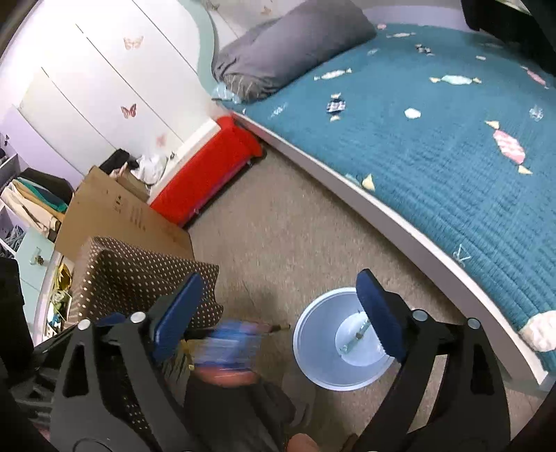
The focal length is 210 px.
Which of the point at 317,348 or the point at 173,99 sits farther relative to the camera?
the point at 173,99

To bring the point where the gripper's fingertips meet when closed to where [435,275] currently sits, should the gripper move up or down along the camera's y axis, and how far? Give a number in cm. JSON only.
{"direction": "down", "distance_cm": 8.2}

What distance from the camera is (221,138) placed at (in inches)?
47.87

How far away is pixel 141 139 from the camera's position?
126.2 centimetres

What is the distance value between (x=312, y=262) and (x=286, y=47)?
0.96m

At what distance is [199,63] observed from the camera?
1139mm

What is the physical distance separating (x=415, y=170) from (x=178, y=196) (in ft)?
4.30

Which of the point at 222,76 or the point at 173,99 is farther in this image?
the point at 173,99

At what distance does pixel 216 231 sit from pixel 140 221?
1.568 feet

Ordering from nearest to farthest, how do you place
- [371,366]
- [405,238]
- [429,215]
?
[429,215] < [405,238] < [371,366]

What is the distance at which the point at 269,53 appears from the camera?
0.77 metres

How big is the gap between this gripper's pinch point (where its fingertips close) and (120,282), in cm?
26.9

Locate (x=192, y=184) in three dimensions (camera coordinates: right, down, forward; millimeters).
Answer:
(-560, -191, 1292)

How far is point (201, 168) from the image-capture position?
126.5cm

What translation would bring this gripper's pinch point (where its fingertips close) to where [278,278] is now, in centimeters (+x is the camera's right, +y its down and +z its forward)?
(-0.7, 23.6, 75.6)

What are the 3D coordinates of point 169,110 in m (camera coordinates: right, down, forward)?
(-0.788, -0.738, 1.255)

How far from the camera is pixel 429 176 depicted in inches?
12.18

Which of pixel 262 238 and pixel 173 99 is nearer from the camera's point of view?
pixel 262 238

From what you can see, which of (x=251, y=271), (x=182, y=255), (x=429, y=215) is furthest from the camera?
(x=182, y=255)

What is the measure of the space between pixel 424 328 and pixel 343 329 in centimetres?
66.2

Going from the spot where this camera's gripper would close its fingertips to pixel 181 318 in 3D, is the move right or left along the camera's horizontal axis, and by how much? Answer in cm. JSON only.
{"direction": "left", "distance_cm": 4.6}

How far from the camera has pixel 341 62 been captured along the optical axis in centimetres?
77.4

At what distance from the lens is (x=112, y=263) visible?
0.773 feet

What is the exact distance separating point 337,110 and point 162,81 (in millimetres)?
1274

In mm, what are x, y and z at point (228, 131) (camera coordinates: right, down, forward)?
(-310, -501, 1214)

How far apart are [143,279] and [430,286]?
2.532ft

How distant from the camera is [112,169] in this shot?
1.06 meters
